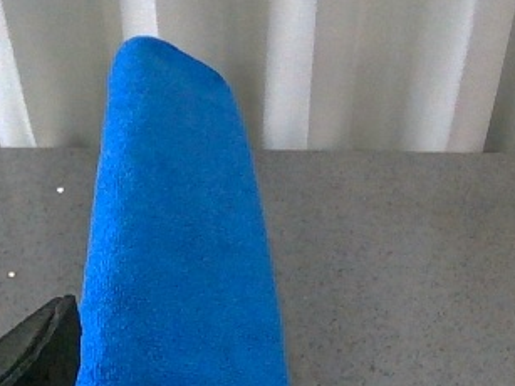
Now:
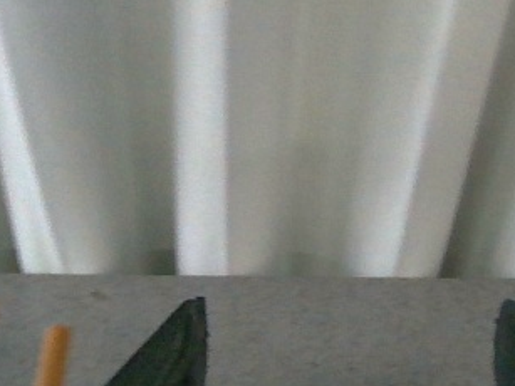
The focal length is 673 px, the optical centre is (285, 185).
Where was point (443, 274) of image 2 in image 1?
[487, 154]
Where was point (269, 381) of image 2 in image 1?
[354, 214]
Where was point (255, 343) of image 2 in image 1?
[339, 191]
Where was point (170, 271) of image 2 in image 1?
[257, 150]
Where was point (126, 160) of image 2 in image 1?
[228, 45]
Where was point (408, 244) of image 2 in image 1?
[460, 117]
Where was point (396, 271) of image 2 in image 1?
[449, 143]
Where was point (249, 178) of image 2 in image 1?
[330, 56]
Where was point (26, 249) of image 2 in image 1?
hidden
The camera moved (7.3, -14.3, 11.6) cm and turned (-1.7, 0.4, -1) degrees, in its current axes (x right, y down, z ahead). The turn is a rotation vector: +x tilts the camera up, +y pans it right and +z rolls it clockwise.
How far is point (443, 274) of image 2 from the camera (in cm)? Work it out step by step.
Same point in image 1: (487, 154)
Lens distortion: small
Corrected for the turn = (487, 154) rotated by (1.7, -0.4, 1) degrees = (483, 138)
Parallax in y = 138 - 274 = -136 px
Pixels from centre = 138 - 185 = -47 px
Depth = (focal length × move down - pixels from centre × move ahead) / parallax = (673 × (-14.3) - (-47) × 11.6) / (-136) = (-9623.9 - (-545.2)) / (-136) = -9078.7 / (-136) = 66.8 cm
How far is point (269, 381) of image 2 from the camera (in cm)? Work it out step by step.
Same point in image 1: (354, 214)
Lens distortion: small
Corrected for the turn = (354, 214) rotated by (1.7, -0.4, 1) degrees = (349, 195)
Parallax in y = 195 - 381 = -186 px
Pixels from centre = 195 - 185 = 10 px
Depth = (focal length × move down - pixels from centre × move ahead) / parallax = (673 × (-14.3) - 10 × 11.6) / (-186) = (-9623.9 - 116) / (-186) = -9739.9 / (-186) = 52.4 cm
